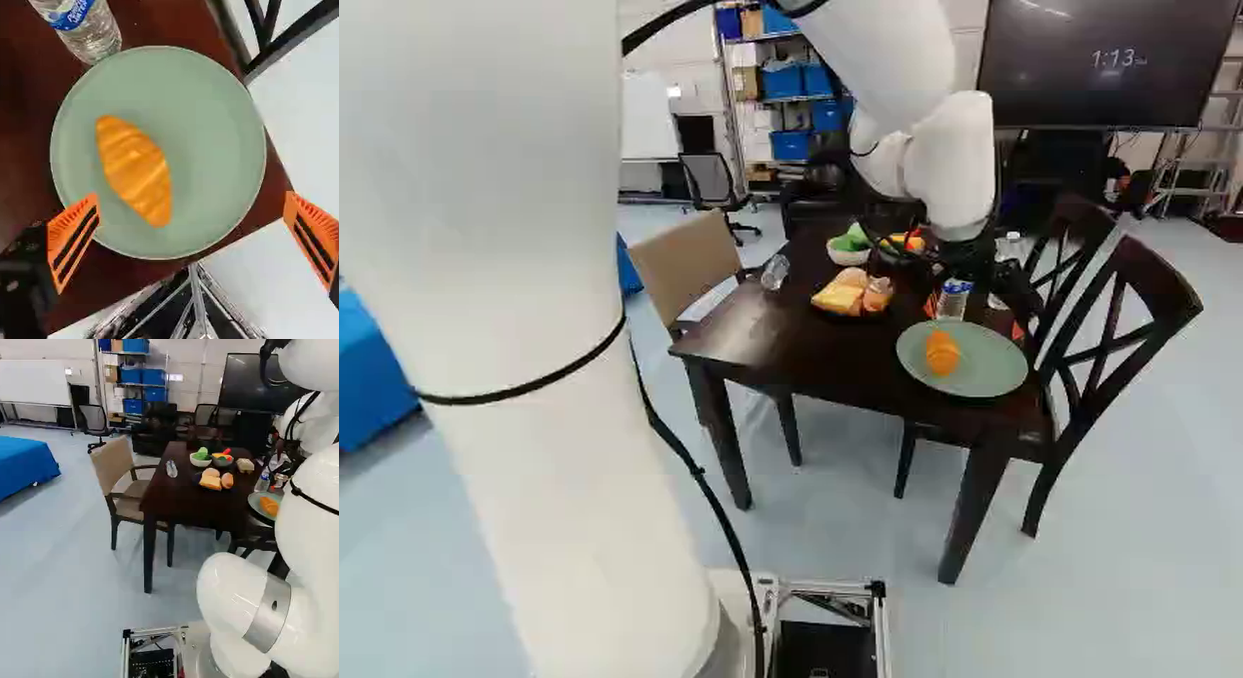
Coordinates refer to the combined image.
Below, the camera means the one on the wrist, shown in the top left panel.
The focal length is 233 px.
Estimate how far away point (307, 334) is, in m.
1.044
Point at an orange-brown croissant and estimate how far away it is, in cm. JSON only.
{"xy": [134, 169], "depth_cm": 25.0}
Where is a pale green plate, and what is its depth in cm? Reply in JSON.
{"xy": [212, 113], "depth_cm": 29.4}
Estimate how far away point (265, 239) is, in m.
1.041
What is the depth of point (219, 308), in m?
0.716
